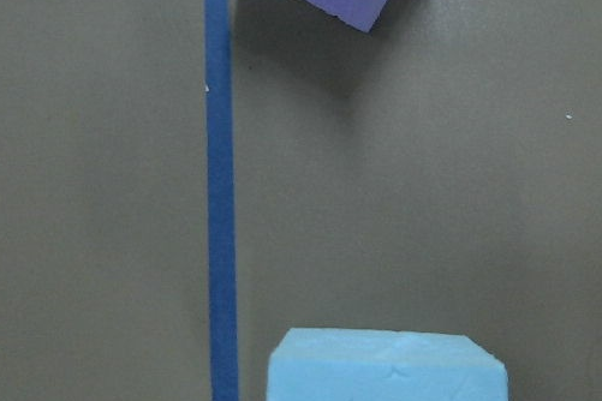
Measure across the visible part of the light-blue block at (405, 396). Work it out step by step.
Real size ≈ 6.0 cm
Edges: (267, 396), (506, 396)
Size in the image = 506 − 267 = 239 px
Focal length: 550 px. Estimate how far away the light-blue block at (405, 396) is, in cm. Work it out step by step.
Depth = focal length × real size / size in the image = 550 × 6.0 / 239 = 13.8 cm
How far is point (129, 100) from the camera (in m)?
0.214
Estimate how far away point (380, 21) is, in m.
0.216
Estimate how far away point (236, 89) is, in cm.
21.4
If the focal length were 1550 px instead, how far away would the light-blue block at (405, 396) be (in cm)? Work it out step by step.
Depth = focal length × real size / size in the image = 1550 × 6.0 / 239 = 38.9 cm
